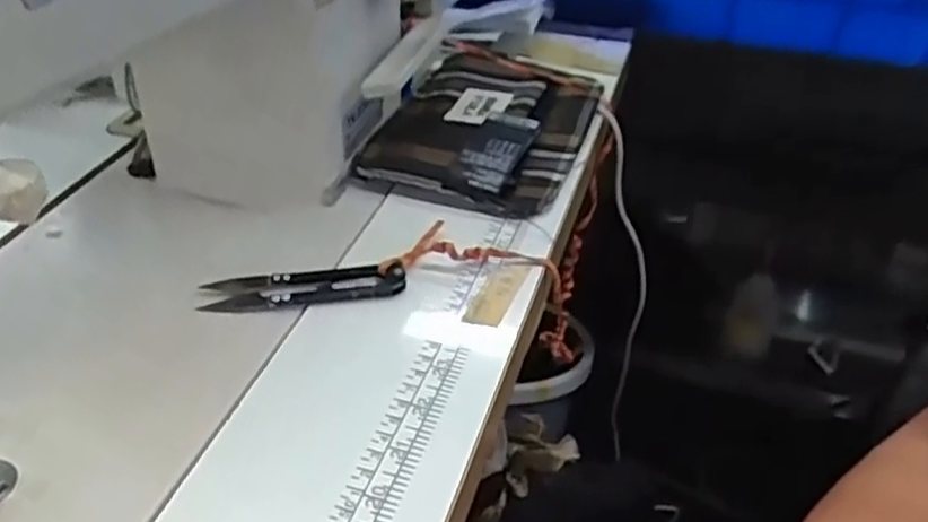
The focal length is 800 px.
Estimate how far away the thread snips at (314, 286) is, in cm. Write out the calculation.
Endpoints: (197, 307), (406, 286)
True size ≈ 10.7 cm
Apparent size = √((406 − 197)² + (307 − 286)²) = 210 px
Distance = focal length × true size ÷ apparent size = 800 × 10.7 ÷ 210 = 40.8 cm
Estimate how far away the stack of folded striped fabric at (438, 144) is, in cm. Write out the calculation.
Endpoints: (387, 119), (570, 170)
True size ≈ 12.7 cm
Apparent size = √((570 − 387)² + (170 − 119)²) = 190 px
Distance = focal length × true size ÷ apparent size = 800 × 12.7 ÷ 190 = 53.5 cm
